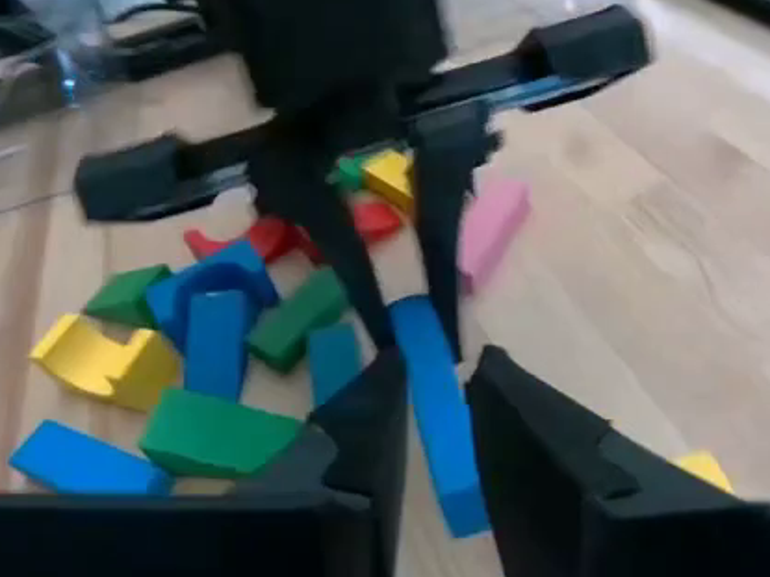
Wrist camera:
- In image coordinates where x increases rightward, what sign, positive or negative, does the horizontal displacement from the green block seen at (212, 438) to the long blue block seen at (440, 405) have?
= positive
- Which direction, left or right in the image, do you nudge the green block seen at (212, 438) to move it farther from the long blue block seen at (440, 405)?
= left
